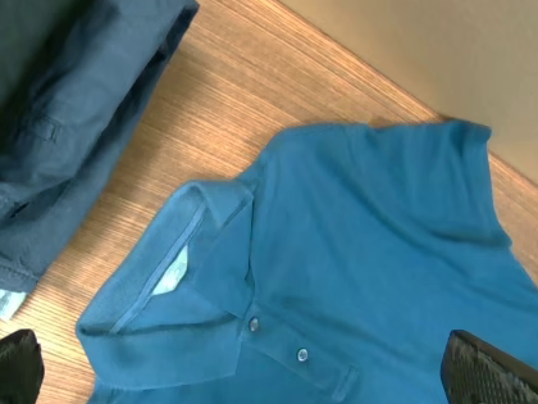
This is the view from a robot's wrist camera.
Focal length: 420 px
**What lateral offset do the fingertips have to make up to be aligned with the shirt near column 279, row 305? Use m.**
Should be 0.033 m right.

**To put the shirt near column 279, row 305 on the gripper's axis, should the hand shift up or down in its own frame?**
Shift down.

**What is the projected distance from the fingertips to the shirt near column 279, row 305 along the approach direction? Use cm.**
About 24.1 cm along the axis.

